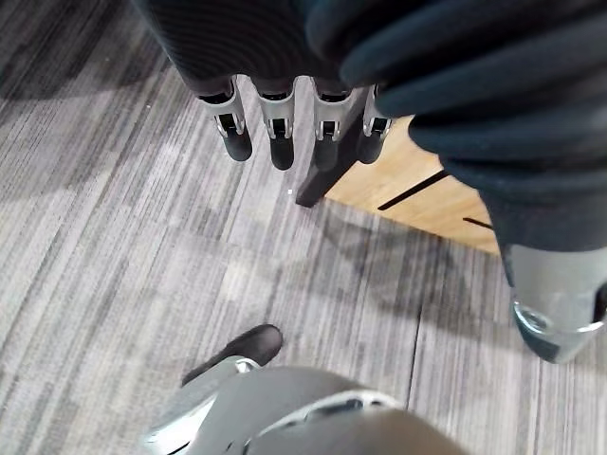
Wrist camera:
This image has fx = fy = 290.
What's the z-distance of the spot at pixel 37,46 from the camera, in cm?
approximately 59.4 centimetres

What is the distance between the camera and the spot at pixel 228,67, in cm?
approximately 7.9 centimetres

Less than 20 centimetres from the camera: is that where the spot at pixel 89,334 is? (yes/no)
no

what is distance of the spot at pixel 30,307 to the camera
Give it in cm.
approximately 48.4 centimetres

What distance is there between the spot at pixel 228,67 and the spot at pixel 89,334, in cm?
approximately 59.0 centimetres

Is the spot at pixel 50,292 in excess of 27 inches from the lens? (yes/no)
no

